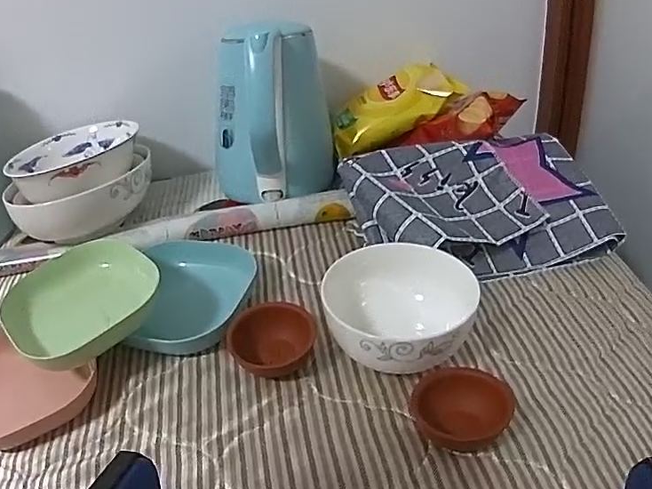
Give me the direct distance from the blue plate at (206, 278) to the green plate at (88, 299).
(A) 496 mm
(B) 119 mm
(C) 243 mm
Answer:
(B)
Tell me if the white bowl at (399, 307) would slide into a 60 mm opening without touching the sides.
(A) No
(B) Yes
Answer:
(A)
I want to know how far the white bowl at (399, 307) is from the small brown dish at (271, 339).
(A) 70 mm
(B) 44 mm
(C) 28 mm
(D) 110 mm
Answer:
(D)
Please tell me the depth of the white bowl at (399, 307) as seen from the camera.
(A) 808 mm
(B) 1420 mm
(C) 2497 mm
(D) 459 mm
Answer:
(D)
